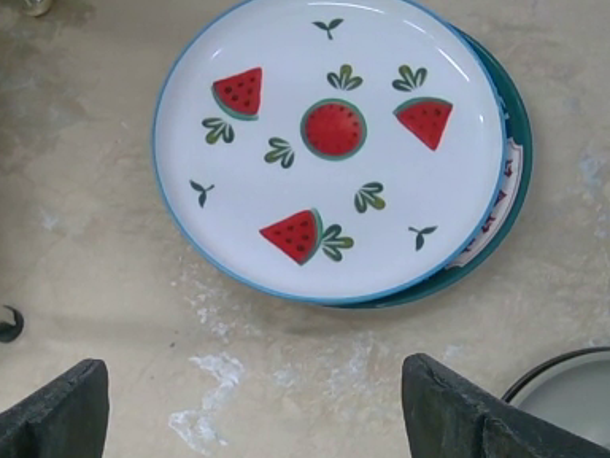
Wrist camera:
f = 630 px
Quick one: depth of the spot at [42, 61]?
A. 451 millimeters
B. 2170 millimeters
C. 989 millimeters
A
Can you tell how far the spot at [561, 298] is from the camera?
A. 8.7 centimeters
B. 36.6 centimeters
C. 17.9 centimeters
B
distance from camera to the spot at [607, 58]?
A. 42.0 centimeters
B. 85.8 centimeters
A
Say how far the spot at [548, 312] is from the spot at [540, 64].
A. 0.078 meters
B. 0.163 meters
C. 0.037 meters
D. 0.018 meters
B
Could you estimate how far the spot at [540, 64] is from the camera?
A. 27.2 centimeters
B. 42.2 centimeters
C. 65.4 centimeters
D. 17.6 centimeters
B
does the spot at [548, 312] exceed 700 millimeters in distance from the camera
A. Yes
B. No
B
